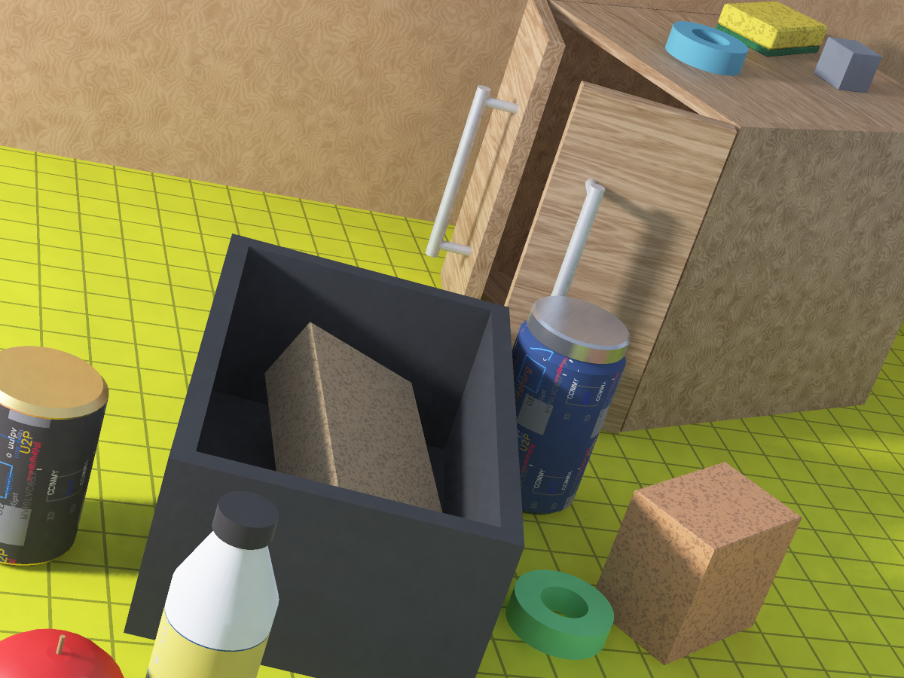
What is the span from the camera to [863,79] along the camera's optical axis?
143.1 centimetres

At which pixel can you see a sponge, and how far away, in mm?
(771, 28), 1444 mm

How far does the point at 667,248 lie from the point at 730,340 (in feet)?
0.45

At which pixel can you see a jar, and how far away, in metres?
(563, 395), 1.169 metres

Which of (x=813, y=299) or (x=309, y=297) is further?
(x=813, y=299)

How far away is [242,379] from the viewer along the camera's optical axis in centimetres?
123.2

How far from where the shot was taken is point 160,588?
0.97 m

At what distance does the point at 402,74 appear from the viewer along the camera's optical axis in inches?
60.92

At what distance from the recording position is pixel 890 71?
65.11 inches

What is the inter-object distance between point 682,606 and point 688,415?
0.34 metres

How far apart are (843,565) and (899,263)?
0.996 feet

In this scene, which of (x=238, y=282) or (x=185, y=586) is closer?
(x=185, y=586)

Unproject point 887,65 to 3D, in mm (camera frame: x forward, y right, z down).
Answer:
(1650, 415, -261)

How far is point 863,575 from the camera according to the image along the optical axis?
1.28 meters

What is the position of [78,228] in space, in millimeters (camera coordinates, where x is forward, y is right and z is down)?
(1404, -302, -89)

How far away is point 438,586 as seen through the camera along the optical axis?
96.6 centimetres

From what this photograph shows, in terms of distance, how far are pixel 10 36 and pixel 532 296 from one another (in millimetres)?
507

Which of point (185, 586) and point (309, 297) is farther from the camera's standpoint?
point (309, 297)

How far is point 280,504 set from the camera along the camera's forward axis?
37.05 inches
